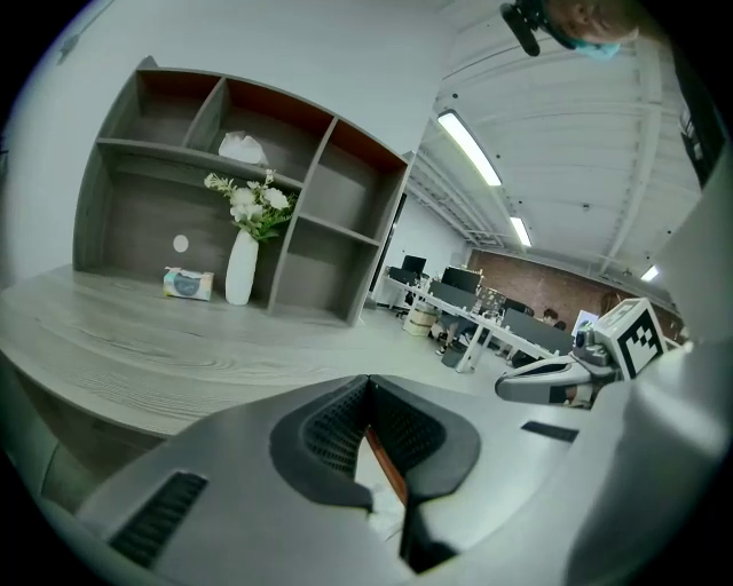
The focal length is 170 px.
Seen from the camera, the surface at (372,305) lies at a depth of 3.7 m.
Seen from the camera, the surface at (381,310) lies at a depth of 3.9 m.
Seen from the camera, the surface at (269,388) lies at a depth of 0.2 m.
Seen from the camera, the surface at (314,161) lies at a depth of 0.3 m.
